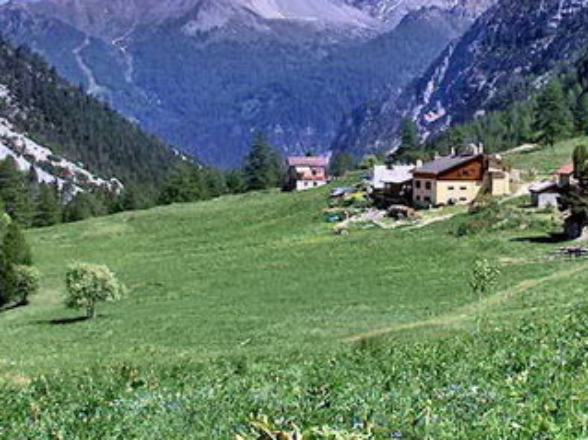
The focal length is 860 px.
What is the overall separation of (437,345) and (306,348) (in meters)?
12.3

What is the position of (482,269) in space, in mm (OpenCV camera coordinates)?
(11325, 3009, 51074)

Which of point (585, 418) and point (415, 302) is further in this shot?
point (415, 302)

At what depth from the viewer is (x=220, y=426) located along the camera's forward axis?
12.5 m

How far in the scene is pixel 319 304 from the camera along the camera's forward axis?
57.3 m

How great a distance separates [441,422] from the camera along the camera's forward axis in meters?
10.5

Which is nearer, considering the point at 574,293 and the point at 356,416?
the point at 356,416

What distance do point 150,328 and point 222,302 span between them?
916 cm

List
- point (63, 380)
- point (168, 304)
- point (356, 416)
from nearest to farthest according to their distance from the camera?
point (356, 416) → point (63, 380) → point (168, 304)

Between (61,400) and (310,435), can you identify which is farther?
(61,400)

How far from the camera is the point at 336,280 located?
2721 inches

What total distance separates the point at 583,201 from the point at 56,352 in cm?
4855

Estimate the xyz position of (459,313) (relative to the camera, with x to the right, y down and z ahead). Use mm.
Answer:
(7143, 4039, 36645)

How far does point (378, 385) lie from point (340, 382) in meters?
1.46

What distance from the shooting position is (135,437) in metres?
12.5

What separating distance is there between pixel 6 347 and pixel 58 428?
149 feet

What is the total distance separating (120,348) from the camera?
45.9m

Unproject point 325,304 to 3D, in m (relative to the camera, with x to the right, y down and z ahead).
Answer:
(2.13, 5.55, 56.77)

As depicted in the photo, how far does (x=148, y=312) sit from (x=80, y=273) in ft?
22.3

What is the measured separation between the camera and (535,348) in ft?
54.0

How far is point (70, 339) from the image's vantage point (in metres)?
56.4

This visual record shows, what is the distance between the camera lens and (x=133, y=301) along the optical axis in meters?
72.7

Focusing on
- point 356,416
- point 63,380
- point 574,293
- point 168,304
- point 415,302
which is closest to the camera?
point 356,416
